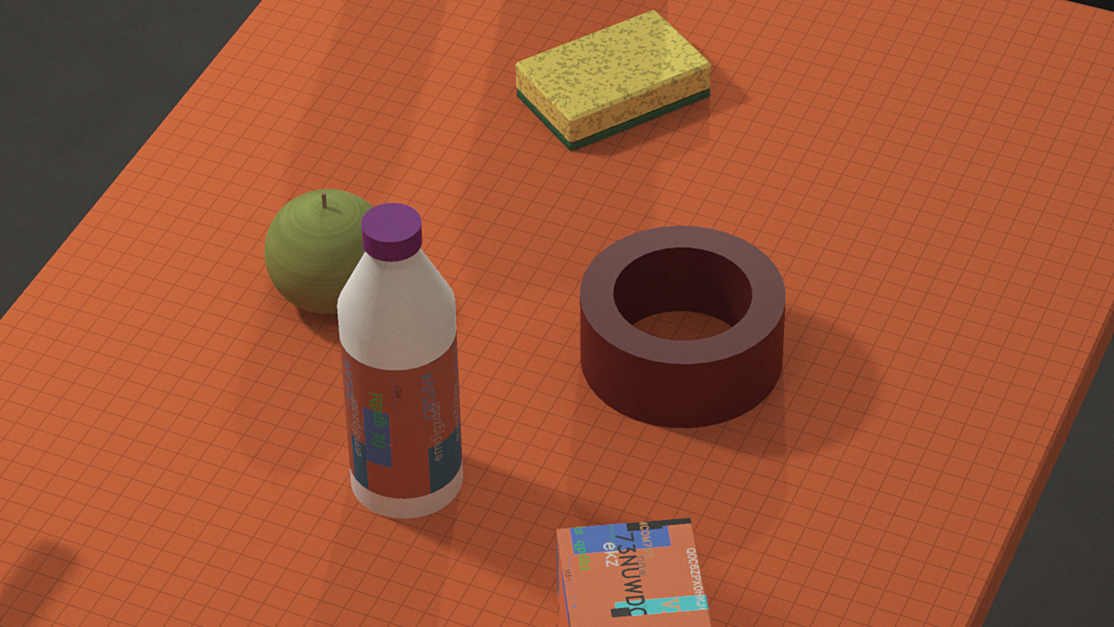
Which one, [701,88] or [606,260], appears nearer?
[606,260]

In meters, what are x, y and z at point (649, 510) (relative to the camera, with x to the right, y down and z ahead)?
(0.049, 0.104, 1.725)

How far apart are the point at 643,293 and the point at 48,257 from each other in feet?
4.45

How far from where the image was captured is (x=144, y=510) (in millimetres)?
1730

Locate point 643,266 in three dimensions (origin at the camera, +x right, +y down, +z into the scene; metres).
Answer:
(0.048, -0.026, 1.809)

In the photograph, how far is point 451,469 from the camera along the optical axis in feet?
5.63

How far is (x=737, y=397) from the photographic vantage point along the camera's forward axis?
1766 millimetres

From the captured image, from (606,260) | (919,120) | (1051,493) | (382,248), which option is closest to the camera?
(382,248)

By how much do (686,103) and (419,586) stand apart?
0.42 metres

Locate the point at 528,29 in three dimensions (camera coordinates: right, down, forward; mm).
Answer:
(-18, -177, 2033)

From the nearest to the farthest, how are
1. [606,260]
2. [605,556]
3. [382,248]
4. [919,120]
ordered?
[605,556], [382,248], [606,260], [919,120]

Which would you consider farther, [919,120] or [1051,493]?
[1051,493]

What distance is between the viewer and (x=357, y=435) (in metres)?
1.70

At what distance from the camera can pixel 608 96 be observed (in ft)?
6.37

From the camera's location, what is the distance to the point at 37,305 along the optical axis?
185.0 cm

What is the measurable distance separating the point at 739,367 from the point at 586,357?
0.09 metres

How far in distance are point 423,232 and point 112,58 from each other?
4.810 ft

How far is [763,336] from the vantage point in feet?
5.75

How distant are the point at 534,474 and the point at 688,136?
297mm

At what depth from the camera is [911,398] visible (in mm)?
1786

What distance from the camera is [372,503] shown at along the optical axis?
5.653ft

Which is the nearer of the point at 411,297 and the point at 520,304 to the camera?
the point at 411,297

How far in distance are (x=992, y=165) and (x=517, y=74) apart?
0.951 feet
